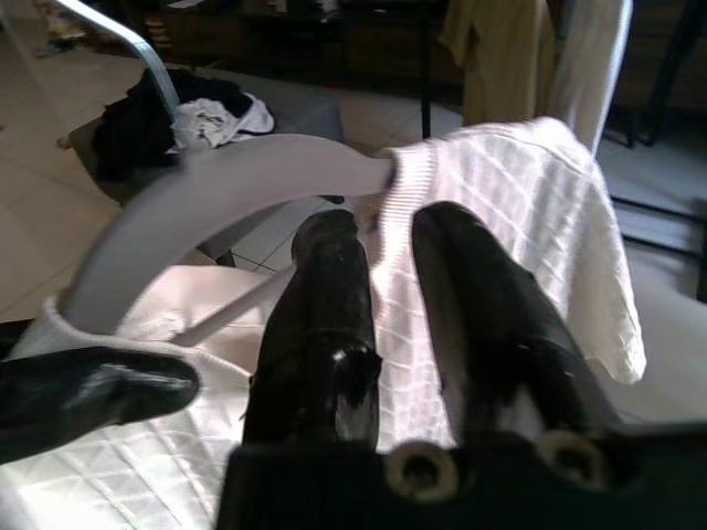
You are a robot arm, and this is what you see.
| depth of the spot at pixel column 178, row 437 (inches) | 7.3 |
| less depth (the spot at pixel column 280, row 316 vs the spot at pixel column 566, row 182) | spot at pixel column 280, row 316 |
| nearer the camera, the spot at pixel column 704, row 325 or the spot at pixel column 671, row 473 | spot at pixel column 671, row 473 |
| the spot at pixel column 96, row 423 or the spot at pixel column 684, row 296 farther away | spot at pixel column 684, row 296 |
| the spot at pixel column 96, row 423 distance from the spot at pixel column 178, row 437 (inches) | 2.2 |
